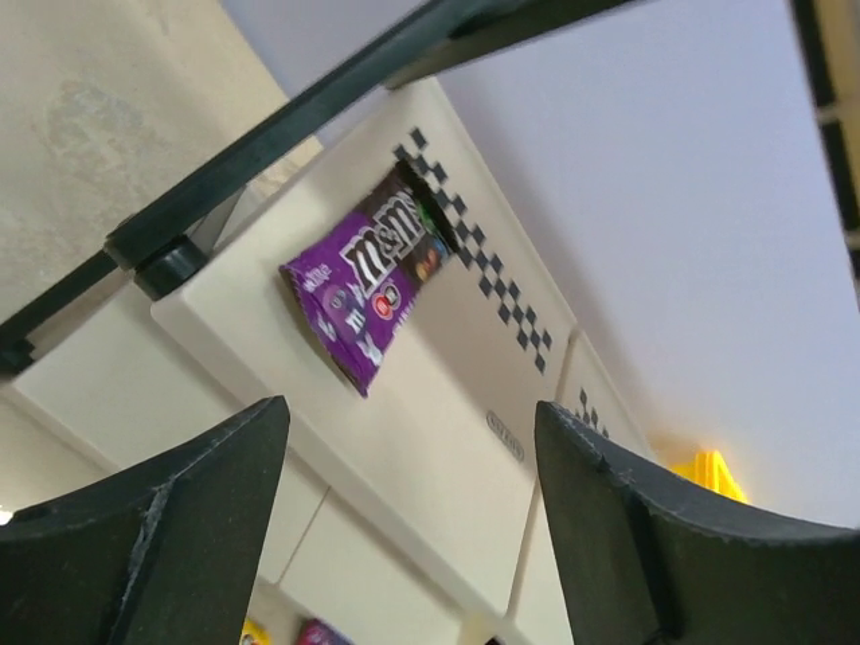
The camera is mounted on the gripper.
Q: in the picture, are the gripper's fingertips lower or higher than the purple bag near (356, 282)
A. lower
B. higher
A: A
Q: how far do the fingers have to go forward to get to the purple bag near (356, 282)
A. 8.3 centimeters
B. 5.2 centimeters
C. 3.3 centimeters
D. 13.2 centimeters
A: A
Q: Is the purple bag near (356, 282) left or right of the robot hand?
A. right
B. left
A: B
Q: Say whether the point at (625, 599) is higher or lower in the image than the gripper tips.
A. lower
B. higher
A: A
